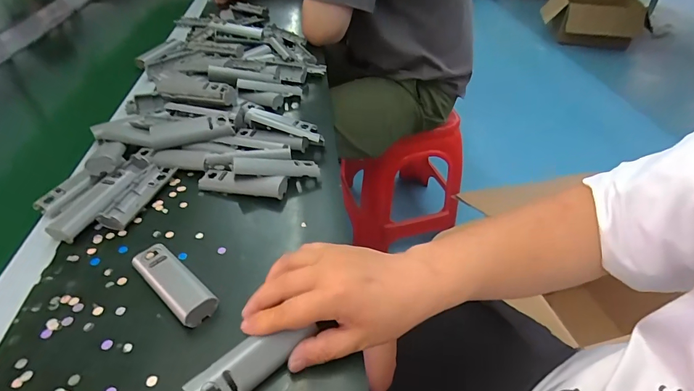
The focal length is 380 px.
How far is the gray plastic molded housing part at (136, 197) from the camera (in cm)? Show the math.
Endpoints: (106, 227), (166, 168)
Actual size ~ 9.9 cm
Apparent size = sqrt((166 - 106)**2 + (227 - 168)**2) = 84 px
Distance = focal length * actual size / apparent size = 380 * 9.9 / 84 = 44.8 cm
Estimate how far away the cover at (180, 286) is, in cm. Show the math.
Endpoints: (146, 249), (206, 318)
Actual size ~ 8.5 cm
Apparent size = sqrt((206 - 146)**2 + (318 - 249)**2) = 91 px
Distance = focal length * actual size / apparent size = 380 * 8.5 / 91 = 35.5 cm
